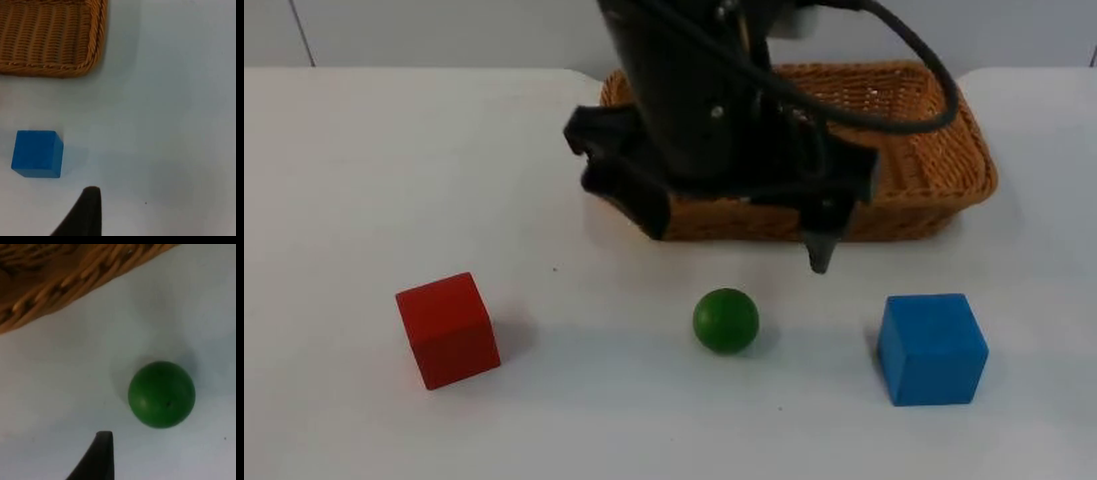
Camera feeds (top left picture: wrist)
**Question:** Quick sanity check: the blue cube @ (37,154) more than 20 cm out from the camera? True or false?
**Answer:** true

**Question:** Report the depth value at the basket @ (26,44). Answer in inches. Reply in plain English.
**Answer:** The basket @ (26,44) is at a depth of 18.8 in.

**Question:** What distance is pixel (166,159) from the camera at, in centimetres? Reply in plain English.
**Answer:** In this image, the depth of pixel (166,159) is roughly 40.2 cm.

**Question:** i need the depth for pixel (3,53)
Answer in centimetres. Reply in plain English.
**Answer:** The z-distance from the camera to pixel (3,53) is 47.1 cm.

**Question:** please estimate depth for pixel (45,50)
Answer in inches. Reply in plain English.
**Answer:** Pixel (45,50) appears at a camera distance of 18.5 in.

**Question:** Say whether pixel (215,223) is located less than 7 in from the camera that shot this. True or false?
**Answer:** false

